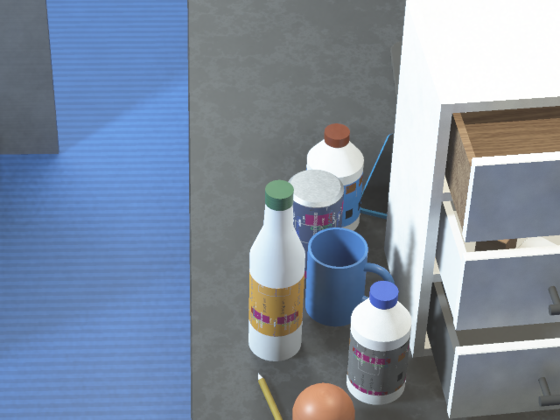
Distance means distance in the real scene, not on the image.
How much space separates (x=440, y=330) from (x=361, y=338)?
10.1 cm

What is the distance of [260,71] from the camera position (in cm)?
226.0

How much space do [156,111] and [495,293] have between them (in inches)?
62.43

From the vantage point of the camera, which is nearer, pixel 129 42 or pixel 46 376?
pixel 46 376

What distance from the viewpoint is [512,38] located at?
1.712 meters

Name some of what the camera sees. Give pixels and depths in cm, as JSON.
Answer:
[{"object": "bottle", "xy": [276, 279], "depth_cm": 177.5}]

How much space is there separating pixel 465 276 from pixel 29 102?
1497 mm

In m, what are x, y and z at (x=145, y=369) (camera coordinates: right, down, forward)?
(-0.218, 0.259, 2.686)

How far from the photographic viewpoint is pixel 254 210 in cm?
204.9

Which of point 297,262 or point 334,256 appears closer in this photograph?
point 297,262

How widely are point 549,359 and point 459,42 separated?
346mm

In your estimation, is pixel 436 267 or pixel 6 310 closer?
pixel 436 267

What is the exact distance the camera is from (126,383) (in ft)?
8.736

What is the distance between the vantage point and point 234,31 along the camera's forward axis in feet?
7.638

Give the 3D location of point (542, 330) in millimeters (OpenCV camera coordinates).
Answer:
(300, 137, 1886)

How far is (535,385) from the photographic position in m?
1.768

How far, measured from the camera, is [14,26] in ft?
9.458

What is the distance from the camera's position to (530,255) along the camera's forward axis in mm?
1662
